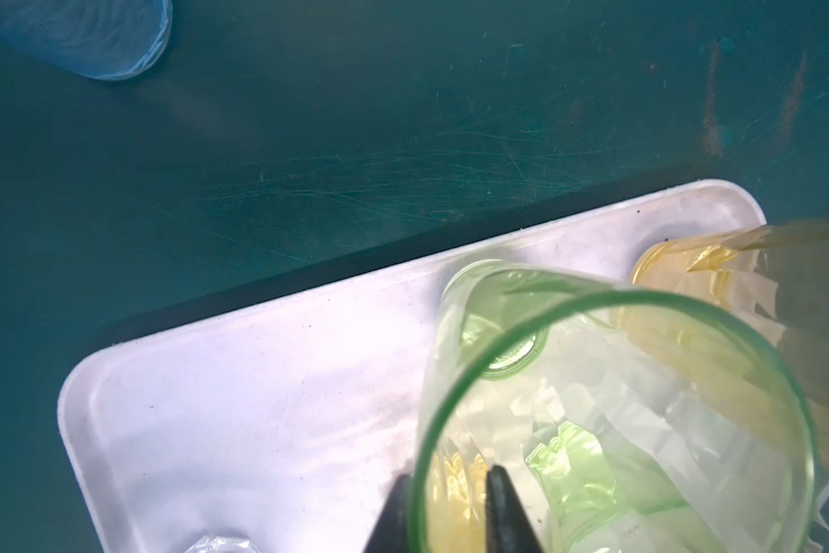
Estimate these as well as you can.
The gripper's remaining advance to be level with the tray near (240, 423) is 9.0 centimeters.
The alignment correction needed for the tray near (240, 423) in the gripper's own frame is 11.0 centimeters left and 7.6 centimeters down.
